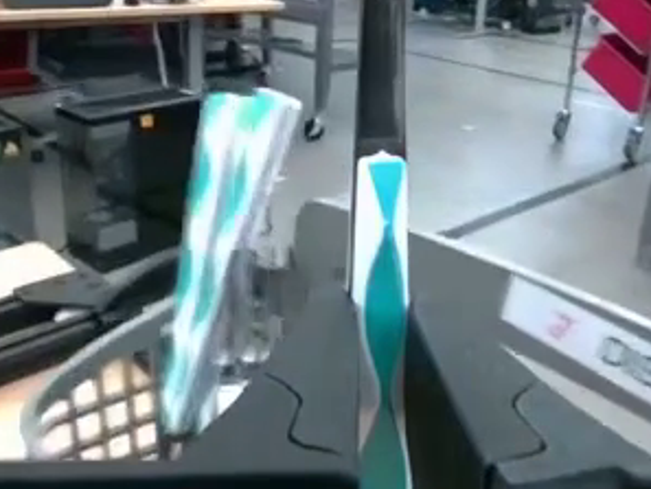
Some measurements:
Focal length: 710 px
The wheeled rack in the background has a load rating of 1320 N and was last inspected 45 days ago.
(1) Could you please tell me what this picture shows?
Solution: A close-up view from a gripper shows its dark jaws around a slim teal-and-white patterned item, with a similarly patterned item to the left and a workshop-like room behind.
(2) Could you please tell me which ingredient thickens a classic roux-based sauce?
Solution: Flour, cooked with fat.
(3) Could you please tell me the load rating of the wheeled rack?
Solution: The wheeled rack has a load rating of 1320 N.
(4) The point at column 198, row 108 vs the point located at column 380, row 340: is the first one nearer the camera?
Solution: No.
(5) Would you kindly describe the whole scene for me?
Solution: Dark gripper parts fill the lower foreground, with a narrow teal-and-white patterned item upright between them. To the left, a blurry item with a similar teal-and-white pattern stands near a light grey lattice-sided container. Behind them is a room with a grey floor, a table, black bins and a wheeled rack holding red or pink trays.
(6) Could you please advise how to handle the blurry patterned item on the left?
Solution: Grip it gently, without squeezing hard.
